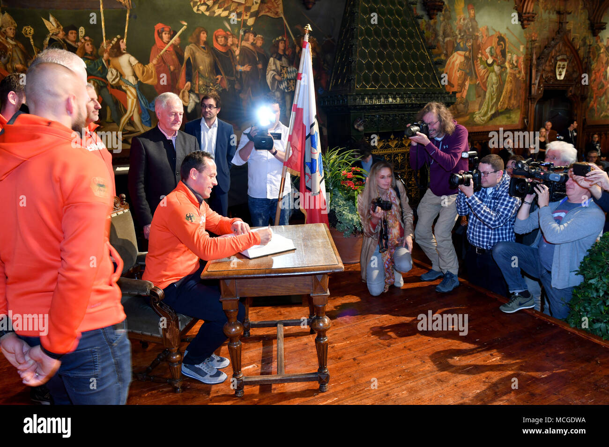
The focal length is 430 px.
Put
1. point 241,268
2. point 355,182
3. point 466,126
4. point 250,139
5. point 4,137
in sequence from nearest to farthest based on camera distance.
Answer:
point 4,137
point 241,268
point 250,139
point 355,182
point 466,126

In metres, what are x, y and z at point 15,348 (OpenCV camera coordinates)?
(-1.00, 0.43, 1.49)

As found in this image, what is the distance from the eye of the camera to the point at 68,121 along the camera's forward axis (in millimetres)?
1524

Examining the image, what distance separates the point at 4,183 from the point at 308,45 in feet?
12.4

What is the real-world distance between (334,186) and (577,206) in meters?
2.82

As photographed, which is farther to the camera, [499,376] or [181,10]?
[181,10]

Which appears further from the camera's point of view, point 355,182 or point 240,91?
point 240,91

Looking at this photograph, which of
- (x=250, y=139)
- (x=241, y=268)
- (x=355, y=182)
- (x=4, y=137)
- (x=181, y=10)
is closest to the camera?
(x=4, y=137)

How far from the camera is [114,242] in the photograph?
3.17m

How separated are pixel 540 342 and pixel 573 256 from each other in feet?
2.41

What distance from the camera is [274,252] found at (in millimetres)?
2867

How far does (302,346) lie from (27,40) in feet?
19.2

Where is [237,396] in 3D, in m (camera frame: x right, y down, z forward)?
(-0.46, 1.17, 2.92)

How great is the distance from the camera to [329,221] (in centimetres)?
540

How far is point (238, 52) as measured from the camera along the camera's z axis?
289 inches

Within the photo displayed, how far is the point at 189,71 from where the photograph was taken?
7.07m

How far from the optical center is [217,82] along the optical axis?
7273 mm

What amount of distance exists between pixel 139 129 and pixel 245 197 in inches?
83.2

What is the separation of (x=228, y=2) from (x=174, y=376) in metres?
6.34

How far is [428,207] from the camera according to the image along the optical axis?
4719mm

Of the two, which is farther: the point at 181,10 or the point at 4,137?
the point at 181,10

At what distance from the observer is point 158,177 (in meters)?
3.79

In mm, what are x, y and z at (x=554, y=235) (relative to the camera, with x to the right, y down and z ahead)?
(1968, 92, 3383)
